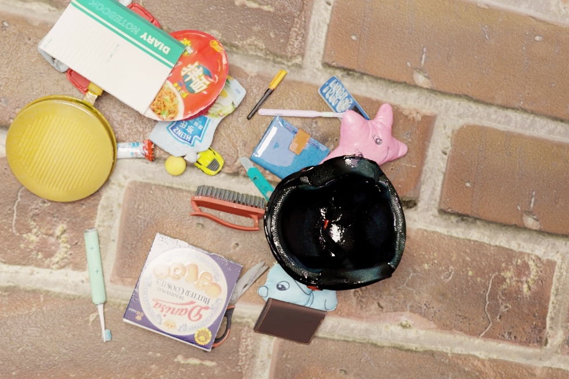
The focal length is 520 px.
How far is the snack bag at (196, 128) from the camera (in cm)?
101.1
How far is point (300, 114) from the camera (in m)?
1.04
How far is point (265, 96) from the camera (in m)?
1.04
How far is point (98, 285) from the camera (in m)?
1.00
